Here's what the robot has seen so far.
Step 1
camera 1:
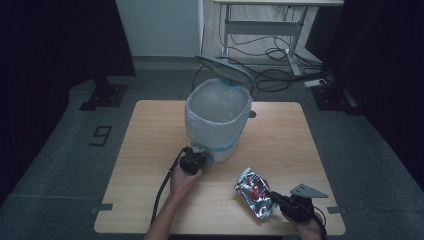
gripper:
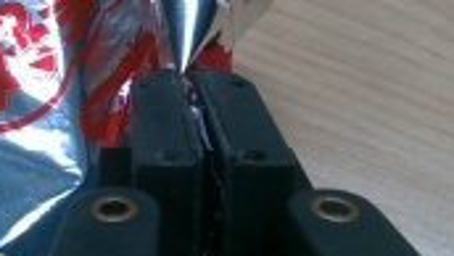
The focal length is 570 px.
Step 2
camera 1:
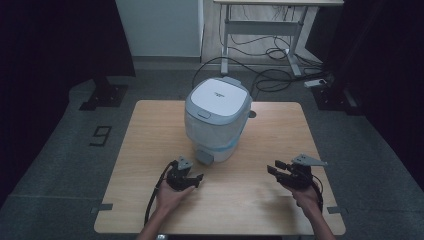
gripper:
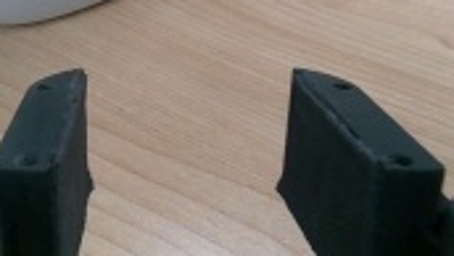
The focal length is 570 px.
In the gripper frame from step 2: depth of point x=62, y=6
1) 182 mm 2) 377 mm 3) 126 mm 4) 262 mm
4)
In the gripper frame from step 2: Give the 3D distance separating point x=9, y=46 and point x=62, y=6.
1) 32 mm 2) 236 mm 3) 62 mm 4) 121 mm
1)
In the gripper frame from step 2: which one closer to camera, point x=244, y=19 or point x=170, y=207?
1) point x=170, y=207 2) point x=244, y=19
1)
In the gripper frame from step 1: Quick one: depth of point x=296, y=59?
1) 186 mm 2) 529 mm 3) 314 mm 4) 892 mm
1)
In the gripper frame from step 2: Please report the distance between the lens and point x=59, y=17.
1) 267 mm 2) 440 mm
1)
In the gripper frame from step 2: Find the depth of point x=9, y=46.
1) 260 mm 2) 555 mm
1)
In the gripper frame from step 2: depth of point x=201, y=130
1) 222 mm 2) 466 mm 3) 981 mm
1)
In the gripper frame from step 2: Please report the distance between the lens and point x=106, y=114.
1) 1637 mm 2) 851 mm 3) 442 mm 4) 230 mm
4)
